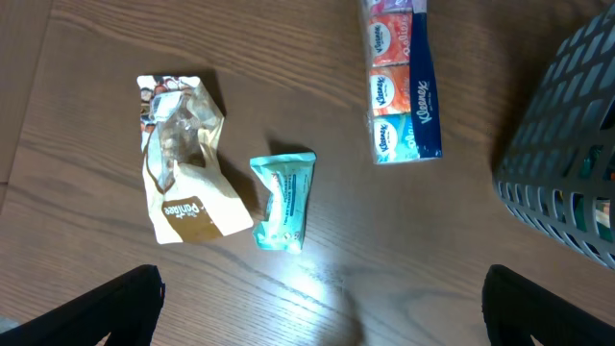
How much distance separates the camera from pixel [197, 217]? 38.9 cm
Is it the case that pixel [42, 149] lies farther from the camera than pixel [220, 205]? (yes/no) Yes
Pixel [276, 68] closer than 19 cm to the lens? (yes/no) No
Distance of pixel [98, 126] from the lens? 44.5 cm
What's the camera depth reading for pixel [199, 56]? 42.4 cm
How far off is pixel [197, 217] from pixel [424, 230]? 28.7 cm
